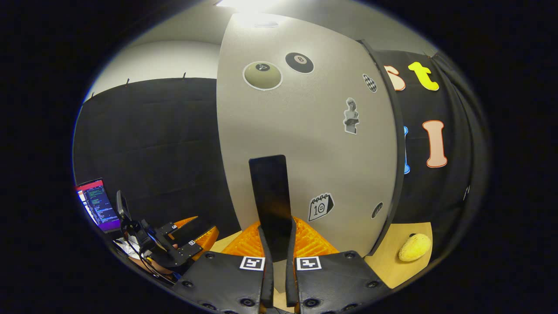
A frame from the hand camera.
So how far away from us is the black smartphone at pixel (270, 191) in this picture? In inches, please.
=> 4.5
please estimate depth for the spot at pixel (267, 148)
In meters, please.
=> 0.137
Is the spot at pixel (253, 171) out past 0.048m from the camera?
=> yes
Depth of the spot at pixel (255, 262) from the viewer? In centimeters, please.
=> 6.2
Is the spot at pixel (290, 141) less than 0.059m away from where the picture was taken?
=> no
